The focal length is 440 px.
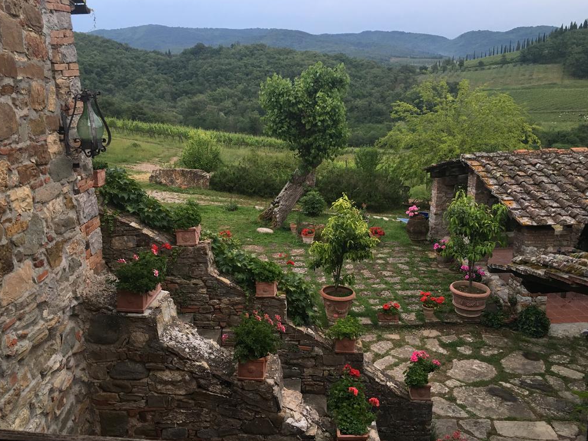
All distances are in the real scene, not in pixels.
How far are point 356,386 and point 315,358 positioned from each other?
0.98 meters

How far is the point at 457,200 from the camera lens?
28.7ft

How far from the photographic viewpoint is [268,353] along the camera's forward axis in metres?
4.08

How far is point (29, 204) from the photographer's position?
10.6 ft

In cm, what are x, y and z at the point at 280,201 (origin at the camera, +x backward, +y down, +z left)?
(-1426, -63, 44)

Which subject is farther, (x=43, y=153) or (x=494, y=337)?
(x=494, y=337)

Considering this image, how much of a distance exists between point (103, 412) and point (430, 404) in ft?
12.2

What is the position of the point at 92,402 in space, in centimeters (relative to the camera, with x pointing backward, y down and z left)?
(-425, 174, 193)

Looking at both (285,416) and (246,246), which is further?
(246,246)

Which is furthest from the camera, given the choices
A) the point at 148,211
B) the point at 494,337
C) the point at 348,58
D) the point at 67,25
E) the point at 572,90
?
the point at 348,58

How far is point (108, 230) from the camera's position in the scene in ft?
16.8

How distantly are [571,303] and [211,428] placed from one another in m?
8.46

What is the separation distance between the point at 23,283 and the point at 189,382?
5.59ft

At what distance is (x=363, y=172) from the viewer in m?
19.7

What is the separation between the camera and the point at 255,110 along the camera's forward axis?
44.6 meters

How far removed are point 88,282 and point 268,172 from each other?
16.3m

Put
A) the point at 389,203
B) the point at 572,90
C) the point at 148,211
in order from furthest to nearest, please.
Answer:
the point at 572,90 → the point at 389,203 → the point at 148,211

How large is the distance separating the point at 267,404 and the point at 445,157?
14.5 m

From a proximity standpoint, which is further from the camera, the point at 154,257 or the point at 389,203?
the point at 389,203

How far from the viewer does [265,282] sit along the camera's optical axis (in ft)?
19.1

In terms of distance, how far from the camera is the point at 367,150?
20.8 m

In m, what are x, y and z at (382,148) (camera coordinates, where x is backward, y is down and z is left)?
(-23.90, -3.88, -4.79)

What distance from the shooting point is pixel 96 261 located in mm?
4602
